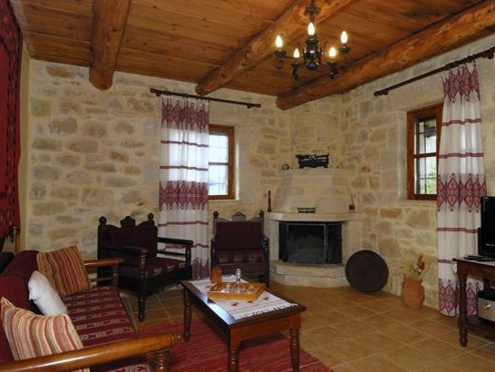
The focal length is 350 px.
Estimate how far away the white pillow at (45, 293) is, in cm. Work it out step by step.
Edges: (34, 271), (66, 314)
Real span ≈ 27.9 cm
Span in pixels = sqrt((66 - 34)^2 + (314 - 271)^2) = 54 px
Distance = focal length * real span / span in pixels = 350 * 27.9 / 54 = 180.8 cm
